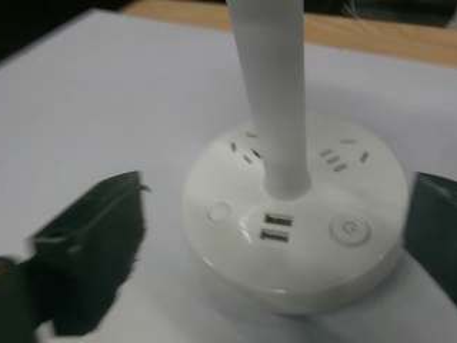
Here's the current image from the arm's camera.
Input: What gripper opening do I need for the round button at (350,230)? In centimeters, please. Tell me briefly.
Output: The true width of the round button at (350,230) is 1.6 cm.
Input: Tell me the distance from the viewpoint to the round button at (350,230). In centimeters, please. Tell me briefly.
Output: The range from the camera to the round button at (350,230) is 13.7 cm.
